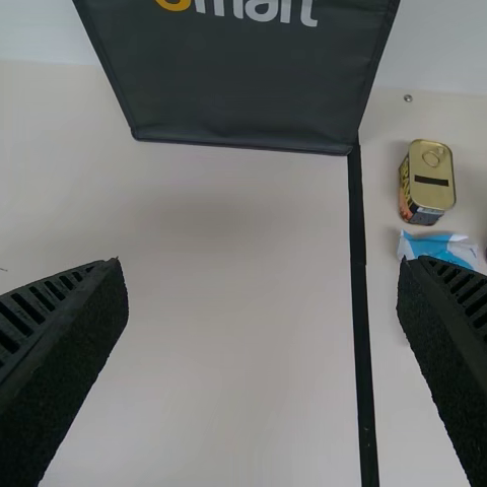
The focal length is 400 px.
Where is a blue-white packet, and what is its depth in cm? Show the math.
Location: (450, 248)
Opposite edges: (398, 243), (477, 253)
Size in the image = √((477 − 398)² + (253 − 243)²) = 80 px
Actual size ≈ 8.5 cm
Distance from the camera = focal length × actual size ÷ size in the image = 400 × 8.5 ÷ 80 = 42.5 cm
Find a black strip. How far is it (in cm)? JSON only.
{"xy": [356, 208], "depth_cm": 50.5}
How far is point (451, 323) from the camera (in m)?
0.084
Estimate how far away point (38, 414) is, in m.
0.072
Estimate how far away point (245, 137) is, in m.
0.522
